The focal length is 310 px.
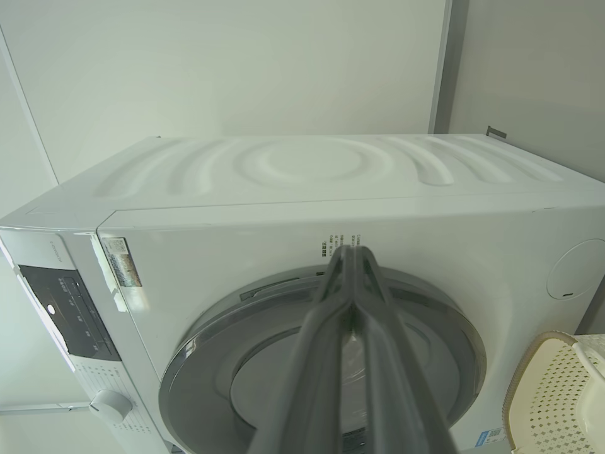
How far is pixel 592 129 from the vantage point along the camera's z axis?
0.44m

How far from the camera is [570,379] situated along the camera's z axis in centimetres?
41.1

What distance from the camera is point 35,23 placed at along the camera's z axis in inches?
28.27

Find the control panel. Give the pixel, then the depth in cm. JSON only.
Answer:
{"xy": [68, 309], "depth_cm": 36.2}

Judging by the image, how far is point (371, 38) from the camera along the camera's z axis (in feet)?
2.49

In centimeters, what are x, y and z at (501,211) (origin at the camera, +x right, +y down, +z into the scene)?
(22.6, -1.7, 32.7)

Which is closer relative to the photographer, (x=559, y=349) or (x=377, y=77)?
(x=559, y=349)

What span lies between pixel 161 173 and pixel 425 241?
1.158 ft

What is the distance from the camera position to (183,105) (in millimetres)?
811

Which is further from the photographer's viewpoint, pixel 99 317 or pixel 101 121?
pixel 101 121

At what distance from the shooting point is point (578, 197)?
34.8 cm

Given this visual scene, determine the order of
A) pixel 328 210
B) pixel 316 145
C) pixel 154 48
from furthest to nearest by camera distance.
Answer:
pixel 154 48
pixel 316 145
pixel 328 210

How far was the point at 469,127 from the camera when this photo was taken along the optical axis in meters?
0.83

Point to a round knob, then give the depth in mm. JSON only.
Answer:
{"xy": [109, 404], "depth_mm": 419}

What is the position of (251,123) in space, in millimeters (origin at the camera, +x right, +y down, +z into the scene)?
(-134, -273, 843)

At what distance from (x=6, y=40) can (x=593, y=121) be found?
1206mm

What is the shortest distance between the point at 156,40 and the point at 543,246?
0.87m

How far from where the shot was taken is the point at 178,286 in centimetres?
35.1

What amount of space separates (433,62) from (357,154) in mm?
487
